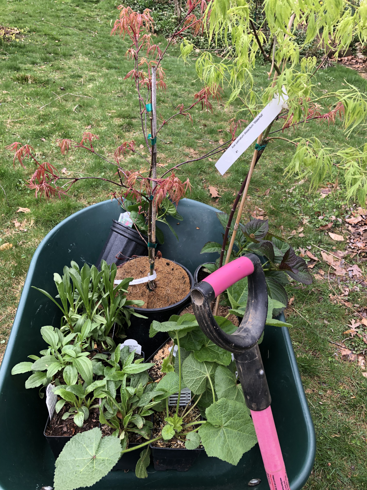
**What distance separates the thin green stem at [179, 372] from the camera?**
83.5 centimetres.

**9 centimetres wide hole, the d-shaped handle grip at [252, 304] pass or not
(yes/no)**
No.

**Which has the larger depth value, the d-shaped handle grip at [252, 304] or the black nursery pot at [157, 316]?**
The black nursery pot.

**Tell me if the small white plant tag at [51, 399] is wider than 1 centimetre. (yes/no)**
Yes.

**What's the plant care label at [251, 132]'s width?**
2.6 centimetres.

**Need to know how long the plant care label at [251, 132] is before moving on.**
19.3 centimetres.

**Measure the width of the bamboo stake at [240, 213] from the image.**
1.0 centimetres.

